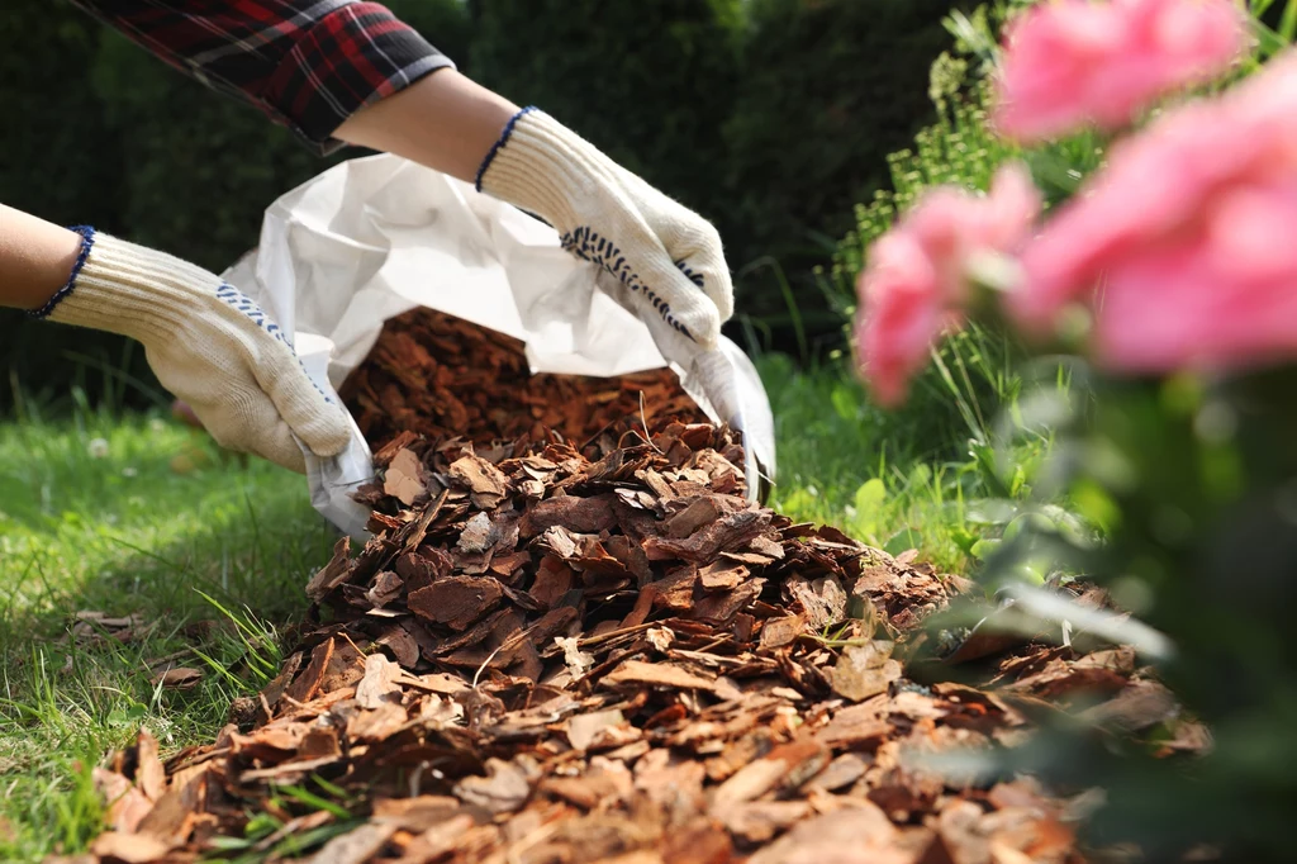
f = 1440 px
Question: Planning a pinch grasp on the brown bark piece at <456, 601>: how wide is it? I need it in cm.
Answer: About 3.1cm

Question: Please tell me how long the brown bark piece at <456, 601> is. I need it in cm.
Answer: About 5.4cm

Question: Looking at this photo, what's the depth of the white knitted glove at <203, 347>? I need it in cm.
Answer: About 93.4cm

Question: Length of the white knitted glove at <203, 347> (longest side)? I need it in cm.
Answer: About 21.3cm

